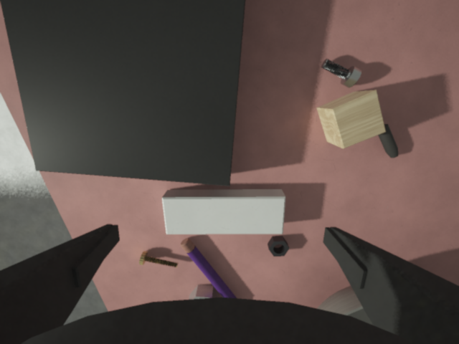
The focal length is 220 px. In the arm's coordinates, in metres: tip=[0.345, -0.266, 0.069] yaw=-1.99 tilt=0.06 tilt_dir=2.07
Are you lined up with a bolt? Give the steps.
Bolt: at (343, 73)
Going straight down, the gripper lands at: (228, 170)
Error right in the image ≈ 0.092 m
Error up in the image ≈ 0.078 m
Image right, in the arm's axes = (cos(yaw), sin(yaw)) = (cos(-1.99), sin(-1.99)) = (-0.407, -0.913)
Image up, in the arm's axes = (-sin(yaw), cos(yaw)) = (0.913, -0.407)
Move = error right × image right + error up × image up = 0.092 × (-0.407, -0.913) + 0.078 × (0.913, -0.407) = (0.034, -0.116) m
Goal = tip + move = (0.345, -0.266) + (0.034, -0.116) = (0.379, -0.382) m
Length of the move = √(0.034² + (-0.116)²) = 0.121 m
Lined up (within 0.02 m)? 0.121 ≥ 0.02, so no
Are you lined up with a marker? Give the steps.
Marker: at (206, 268)
Going straight down, the gripper lands at: (228, 170)
Error right in the image ≈ -0.021 m
Error up in the image ≈ -0.122 m
Image right, in the arm's axes = (cos(yaw), sin(yaw)) = (cos(-1.99), sin(-1.99)) = (-0.407, -0.913)
Image up, in the arm's axes = (-sin(yaw), cos(yaw)) = (0.913, -0.407)
Move = error right × image right + error up × image up = -0.021 × (-0.407, -0.913) + (-0.122) × (0.913, -0.407) = (-0.103, 0.069) m
Goal = tip + move = (0.345, -0.266) + (-0.103, 0.069) = (0.242, -0.197) m
Length of the move = √((-0.103)² + 0.069²) = 0.124 m
Lined up (within 0.02 m)? 0.124 ≥ 0.02, so no
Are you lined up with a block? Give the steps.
Block: at (224, 211)
Going straight down, the gripper lands at: (228, 170)
Error right in the image ≈ -0.003 m
Error up in the image ≈ -0.045 m
Image right, in the arm's axes = (cos(yaw), sin(yaw)) = (cos(-1.99), sin(-1.99)) = (-0.407, -0.913)
Image up, in the arm's axes = (-sin(yaw), cos(yaw)) = (0.913, -0.407)
Move = error right × image right + error up × image up = -0.003 × (-0.407, -0.913) + (-0.045) × (0.913, -0.407) = (-0.040, 0.021) m
Goal = tip + move = (0.345, -0.266) + (-0.040, 0.021) = (0.305, -0.245) m
Length of the move = √((-0.040)² + 0.021²) = 0.045 m
Lined up (within 0.02 m)? 0.045 ≥ 0.02, so no
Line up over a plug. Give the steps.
Plug: at (389, 142)
Going straight down, the gripper lands at: (228, 170)
Error right in the image ≈ 0.144 m
Error up in the image ≈ 0.023 m
Image right, in the arm's axes = (cos(yaw), sin(yaw)) = (cos(-1.99), sin(-1.99)) = (-0.407, -0.913)
Image up, in the arm's axes = (-sin(yaw), cos(yaw)) = (0.913, -0.407)
Move = error right × image right + error up × image up = 0.144 × (-0.407, -0.913) + 0.023 × (0.913, -0.407) = (-0.038, -0.141) m
Goal = tip + move = (0.345, -0.266) + (-0.038, -0.141) = (0.307, -0.407) m
Length of the move = √((-0.038)² + (-0.141)²) = 0.146 m
Already lined up (within 0.02 m)? 0.146 ≥ 0.02, so no
